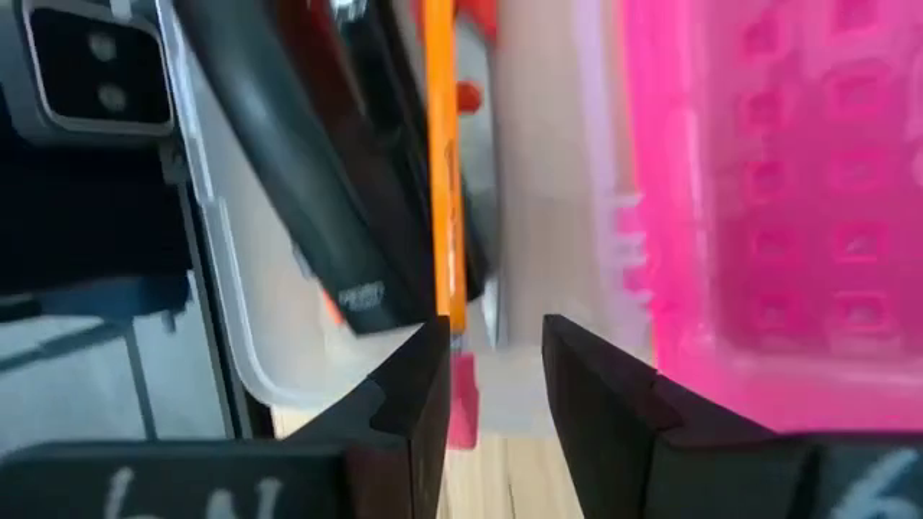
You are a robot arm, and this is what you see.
Q: Estimate how far the black oblong block seen at [346, 216] sits to the left or right of the gripper tips. Report lengths in cm. No need to be exact.
A: 4 left
Q: How far away does the black oblong block seen at [346, 216] sit from the point where this was shot? Report lengths in cm. No need to be exact. Number only.
A: 13
Q: Find how much the black oblong block seen at [346, 216] is above or below the end effector axis, per the wrist camera. Report lengths in cm. No need to be exact.
A: 2 up
